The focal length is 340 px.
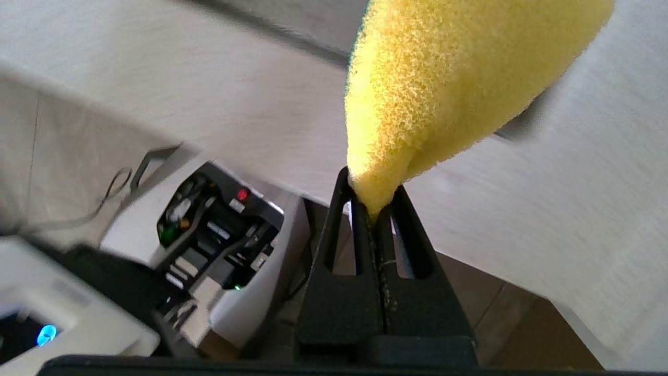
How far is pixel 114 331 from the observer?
34.2cm

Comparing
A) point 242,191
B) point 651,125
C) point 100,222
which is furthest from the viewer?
point 100,222

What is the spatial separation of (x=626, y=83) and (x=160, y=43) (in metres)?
0.336

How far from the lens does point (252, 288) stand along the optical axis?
1091 millimetres

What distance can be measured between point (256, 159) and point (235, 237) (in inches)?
33.95

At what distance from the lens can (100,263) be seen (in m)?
0.445

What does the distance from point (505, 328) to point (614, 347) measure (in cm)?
122.9

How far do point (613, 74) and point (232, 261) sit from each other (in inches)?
45.41

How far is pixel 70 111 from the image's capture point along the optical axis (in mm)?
1302

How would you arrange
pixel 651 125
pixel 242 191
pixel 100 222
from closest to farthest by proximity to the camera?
pixel 651 125 < pixel 242 191 < pixel 100 222

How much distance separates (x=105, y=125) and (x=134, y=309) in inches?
46.53

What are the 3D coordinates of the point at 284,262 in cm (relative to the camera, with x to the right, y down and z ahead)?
(-15.7, 22.8, 105.2)

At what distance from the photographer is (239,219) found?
106.6 cm

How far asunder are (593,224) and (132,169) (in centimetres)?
146.5

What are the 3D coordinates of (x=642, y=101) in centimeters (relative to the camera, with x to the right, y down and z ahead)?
(21.0, -6.1, 22.7)

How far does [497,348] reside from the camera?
1.331 meters

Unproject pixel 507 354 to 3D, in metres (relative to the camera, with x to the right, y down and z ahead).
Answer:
(0.672, 0.642, 1.294)

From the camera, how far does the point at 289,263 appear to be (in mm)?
1071

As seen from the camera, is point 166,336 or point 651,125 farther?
point 166,336

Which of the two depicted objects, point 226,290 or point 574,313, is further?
point 226,290

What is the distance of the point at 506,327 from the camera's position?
4.267 ft

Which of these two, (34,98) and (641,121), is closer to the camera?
(641,121)

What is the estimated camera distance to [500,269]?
285 mm
